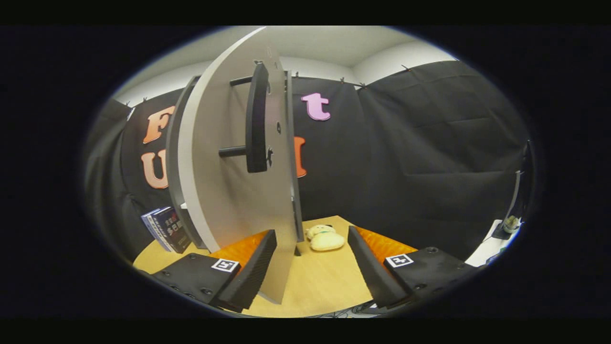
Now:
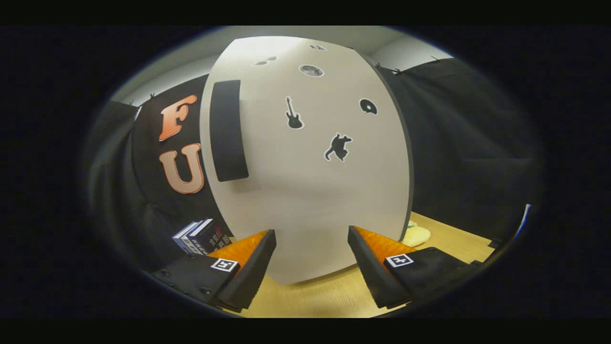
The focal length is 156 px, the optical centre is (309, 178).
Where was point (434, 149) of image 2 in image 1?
[381, 161]
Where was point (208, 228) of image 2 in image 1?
[166, 212]
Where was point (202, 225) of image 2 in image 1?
[162, 209]
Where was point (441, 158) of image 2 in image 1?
[388, 170]
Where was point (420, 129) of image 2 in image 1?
[370, 142]
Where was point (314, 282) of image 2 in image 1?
hidden
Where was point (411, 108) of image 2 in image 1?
[364, 122]
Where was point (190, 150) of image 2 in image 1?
[162, 151]
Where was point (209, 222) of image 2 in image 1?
[167, 208]
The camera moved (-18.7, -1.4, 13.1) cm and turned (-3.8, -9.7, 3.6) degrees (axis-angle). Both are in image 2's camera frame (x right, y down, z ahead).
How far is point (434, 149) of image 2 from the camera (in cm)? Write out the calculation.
In image 1: (381, 161)
Lens distortion: too large to triangulate
Depth by eye ≈ 84.7 cm
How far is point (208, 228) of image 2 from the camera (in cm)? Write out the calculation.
In image 1: (166, 212)
Lens distortion: too large to triangulate
Depth by eye ≈ 43.1 cm
